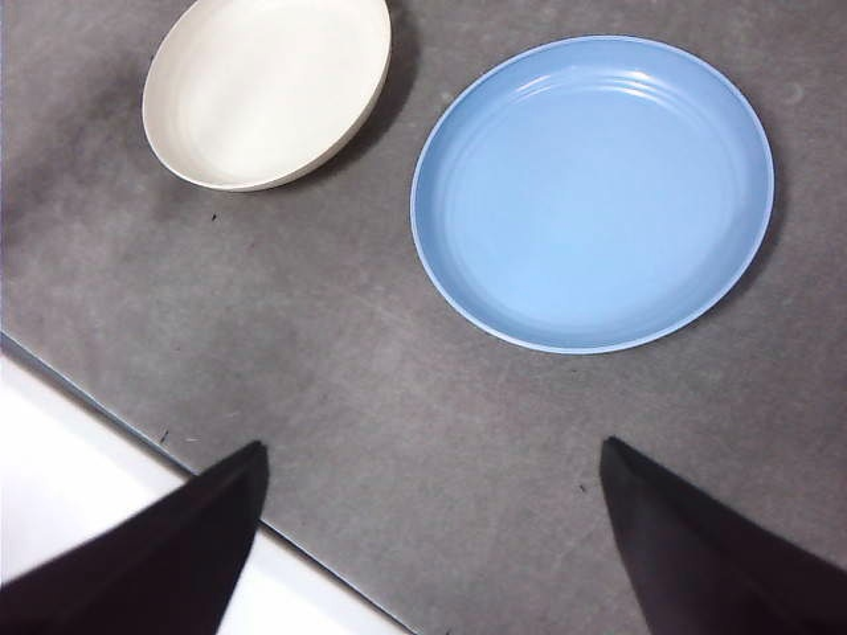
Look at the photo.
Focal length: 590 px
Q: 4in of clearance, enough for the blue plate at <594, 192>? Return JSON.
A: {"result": false}
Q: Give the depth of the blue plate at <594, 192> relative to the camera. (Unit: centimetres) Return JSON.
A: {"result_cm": 36.2}
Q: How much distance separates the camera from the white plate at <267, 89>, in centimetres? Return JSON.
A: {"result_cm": 45.3}
